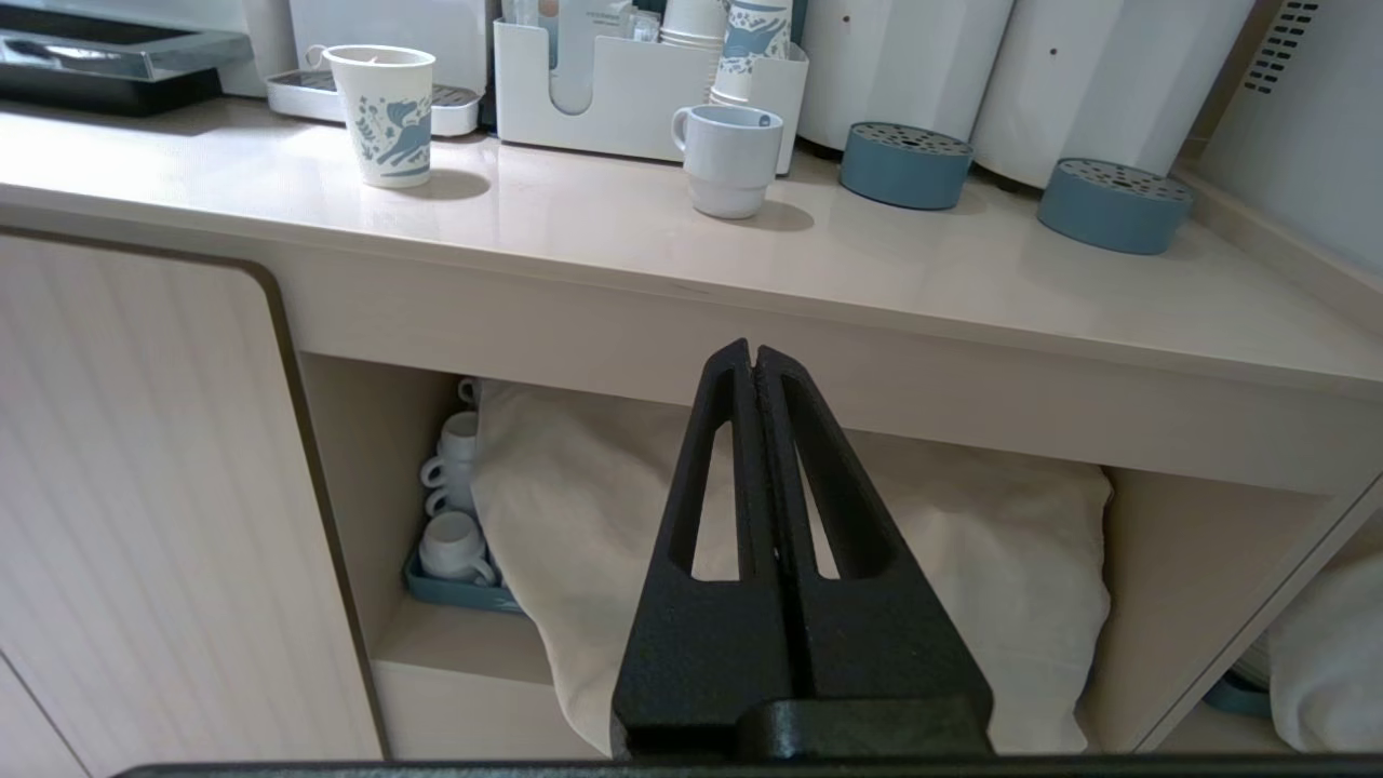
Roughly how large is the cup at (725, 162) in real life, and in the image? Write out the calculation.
True size ≈ 7.1 cm
Opposite edges: (684, 162), (776, 162)
Size in the image = 776 − 684 = 92 px
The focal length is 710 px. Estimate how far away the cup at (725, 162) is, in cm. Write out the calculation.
Depth = focal length × true size ÷ size in the image = 710 × 7.1 ÷ 92 = 54.8 cm
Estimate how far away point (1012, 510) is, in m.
0.75
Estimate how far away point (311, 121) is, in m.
0.65
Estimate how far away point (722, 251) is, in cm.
51.2
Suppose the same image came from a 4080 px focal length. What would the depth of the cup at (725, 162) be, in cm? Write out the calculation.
Depth = focal length × true size ÷ size in the image = 4080 × 7.1 ÷ 92 = 314.9 cm
